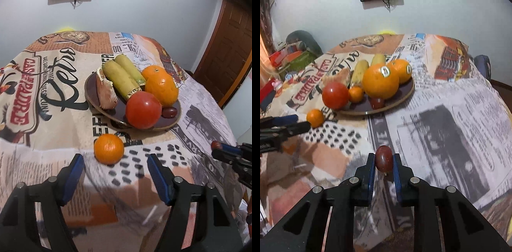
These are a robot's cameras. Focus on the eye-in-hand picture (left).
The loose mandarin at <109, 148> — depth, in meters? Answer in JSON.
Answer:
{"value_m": 0.132}
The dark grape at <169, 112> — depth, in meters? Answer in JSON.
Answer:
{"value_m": 0.202}
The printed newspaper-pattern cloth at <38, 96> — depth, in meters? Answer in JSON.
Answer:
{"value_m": 0.174}
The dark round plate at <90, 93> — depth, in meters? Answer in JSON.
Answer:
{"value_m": 0.187}
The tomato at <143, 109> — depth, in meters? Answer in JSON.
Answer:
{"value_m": 0.137}
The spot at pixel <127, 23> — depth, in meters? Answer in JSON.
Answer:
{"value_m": 0.939}
